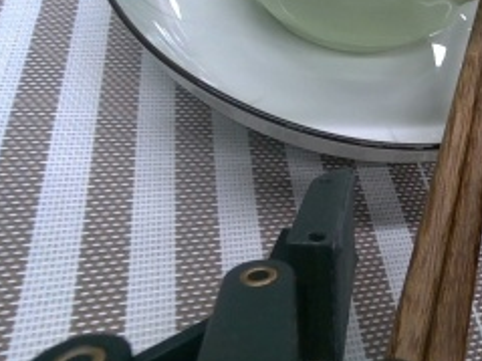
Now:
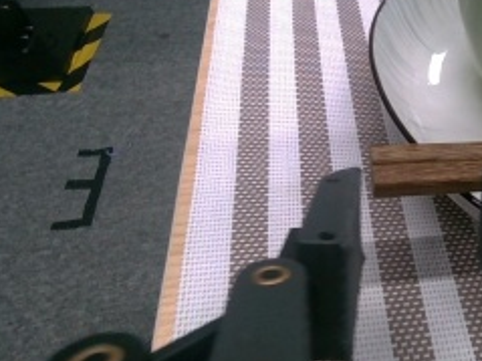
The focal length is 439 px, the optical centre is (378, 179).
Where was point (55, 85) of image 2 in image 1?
out of view
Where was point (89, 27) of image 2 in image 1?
out of view
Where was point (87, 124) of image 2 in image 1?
out of view
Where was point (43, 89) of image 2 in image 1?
out of view
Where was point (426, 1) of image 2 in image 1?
out of view
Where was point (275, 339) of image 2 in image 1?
on the gripper
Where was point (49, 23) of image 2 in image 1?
out of view
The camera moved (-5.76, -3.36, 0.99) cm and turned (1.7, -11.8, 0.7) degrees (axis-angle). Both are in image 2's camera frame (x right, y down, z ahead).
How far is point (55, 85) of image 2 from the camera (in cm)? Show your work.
Same point in image 1: out of view, so can't triangulate
Estimated depth ≈ 104.3 cm
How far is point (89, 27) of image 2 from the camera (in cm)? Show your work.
Same point in image 1: out of view, so can't triangulate
Estimated depth ≈ 120.1 cm
